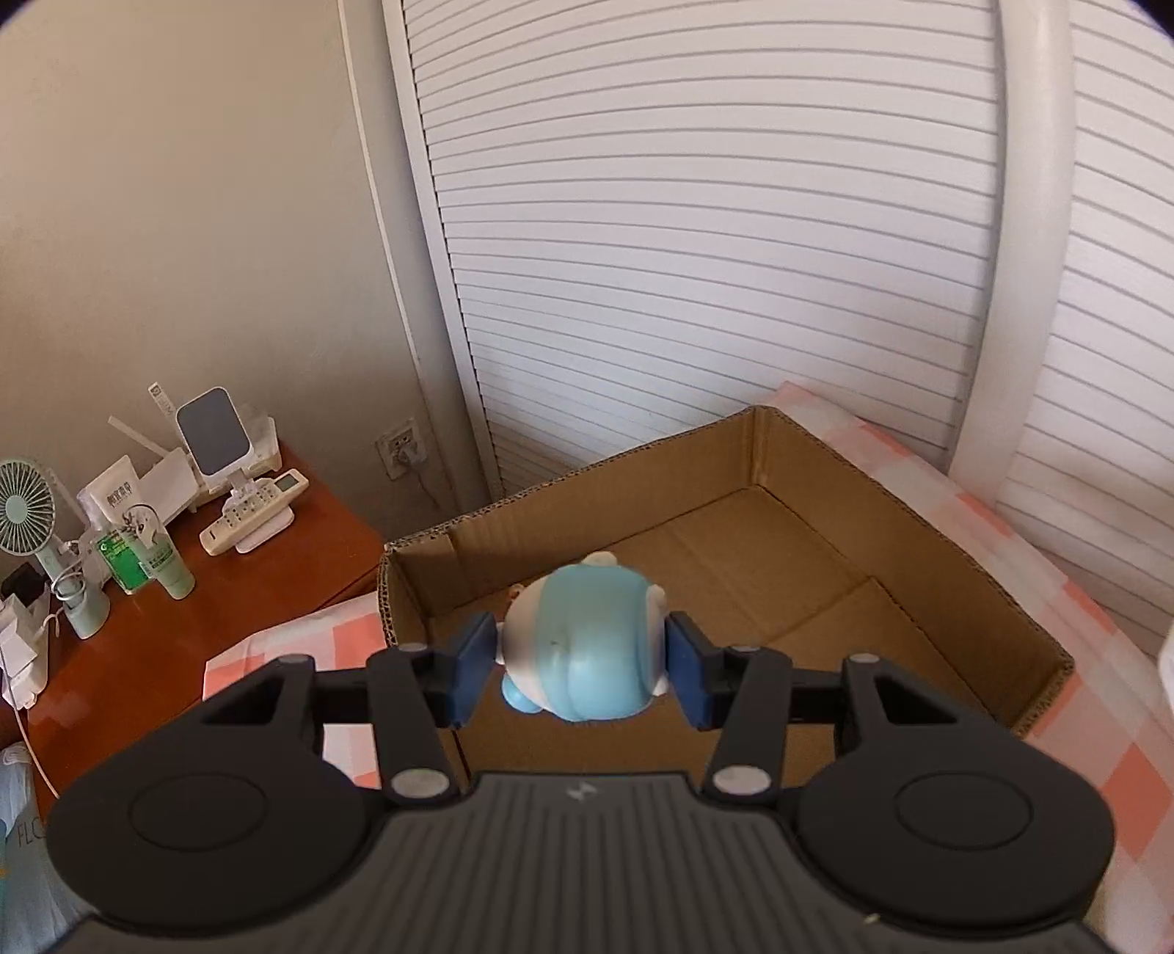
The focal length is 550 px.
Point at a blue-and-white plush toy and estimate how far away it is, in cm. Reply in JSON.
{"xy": [580, 647], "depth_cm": 12.2}
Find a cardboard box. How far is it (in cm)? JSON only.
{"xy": [760, 531], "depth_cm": 33.1}
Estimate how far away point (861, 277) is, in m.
0.381
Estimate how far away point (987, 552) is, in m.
0.296
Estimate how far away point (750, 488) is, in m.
0.364
